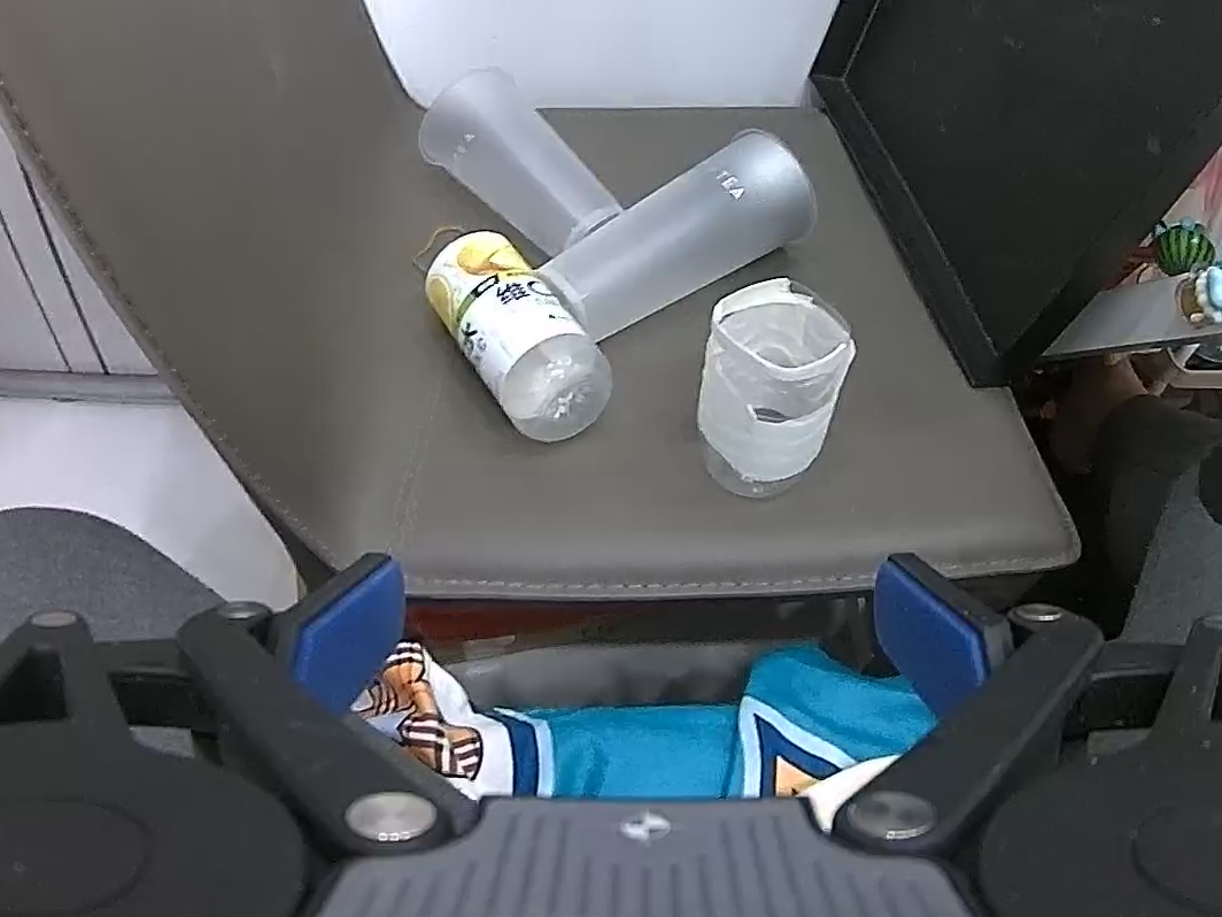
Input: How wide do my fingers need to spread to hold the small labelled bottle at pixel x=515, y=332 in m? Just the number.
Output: 0.061
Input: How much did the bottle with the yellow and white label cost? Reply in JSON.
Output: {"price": null, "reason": "cannot tell from the photo"}
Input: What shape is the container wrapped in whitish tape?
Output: Roughly cylindrical
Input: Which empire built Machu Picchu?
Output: Machu Picchu was built by the Inca Empire.
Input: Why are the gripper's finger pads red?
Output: The gripper's finger pads are actually blue, not red.
